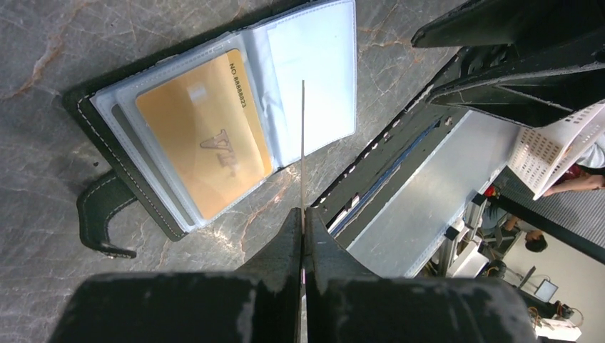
Is the separation between point [378, 244] and the camera under 40 inches? Yes.
Distance between point [395, 214] and point [378, 244] please
No need to be exact. Tell me briefly. I get 2 inches.
Give me the depth of point [488, 136]. No need to be exact. Tell me briefly. Roughly 22 inches.
